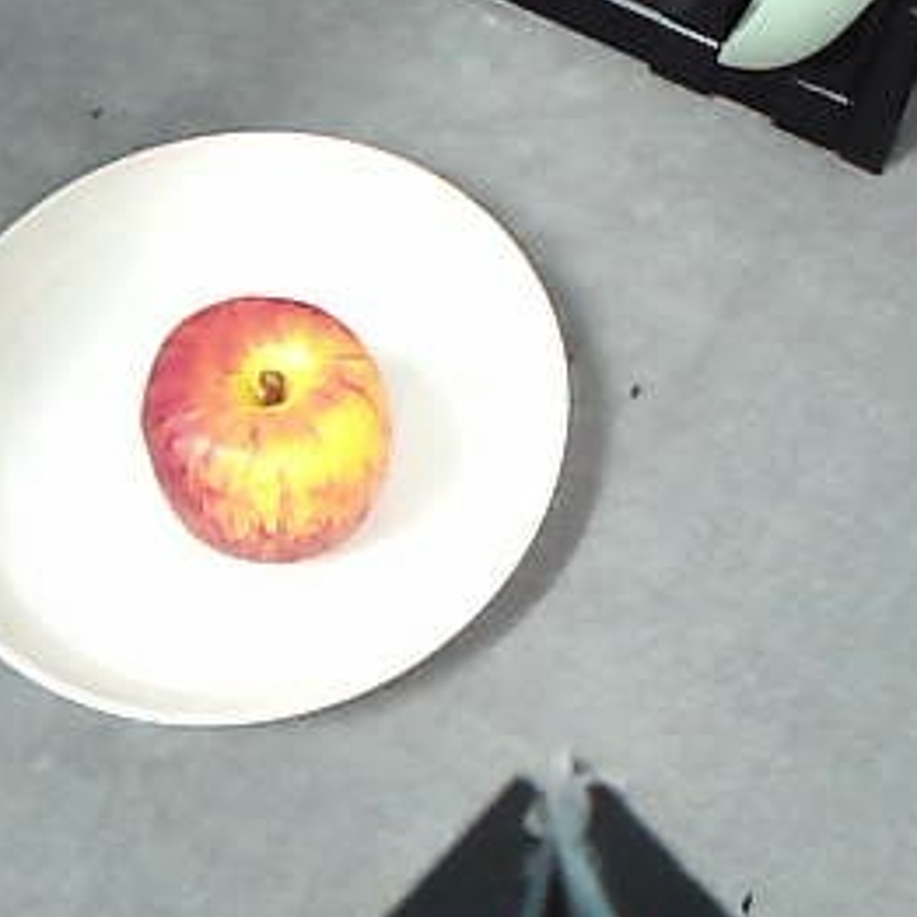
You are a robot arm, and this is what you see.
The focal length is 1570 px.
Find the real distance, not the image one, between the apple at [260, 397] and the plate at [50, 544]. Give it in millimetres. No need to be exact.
91
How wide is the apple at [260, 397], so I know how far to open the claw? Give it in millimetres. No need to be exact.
66
